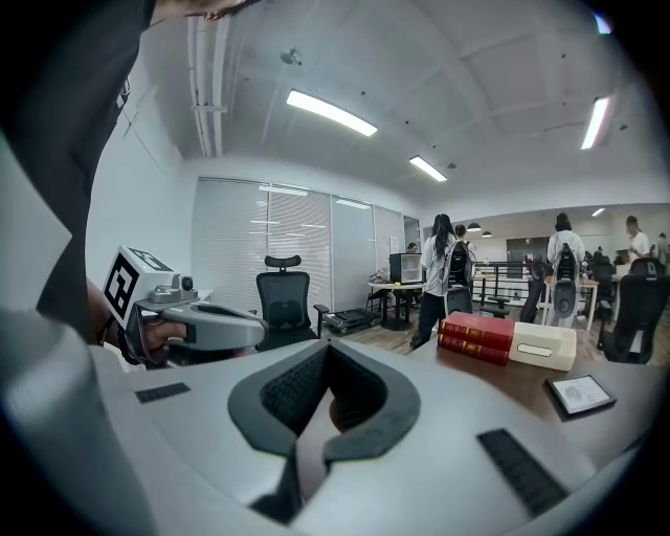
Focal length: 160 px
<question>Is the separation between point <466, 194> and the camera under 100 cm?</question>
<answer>no</answer>
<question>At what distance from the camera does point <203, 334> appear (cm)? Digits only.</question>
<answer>12</answer>
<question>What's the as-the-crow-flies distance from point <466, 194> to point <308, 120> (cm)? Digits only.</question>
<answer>428</answer>
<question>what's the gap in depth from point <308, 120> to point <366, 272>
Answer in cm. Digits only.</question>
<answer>108</answer>
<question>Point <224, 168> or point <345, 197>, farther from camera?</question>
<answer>point <345, 197></answer>
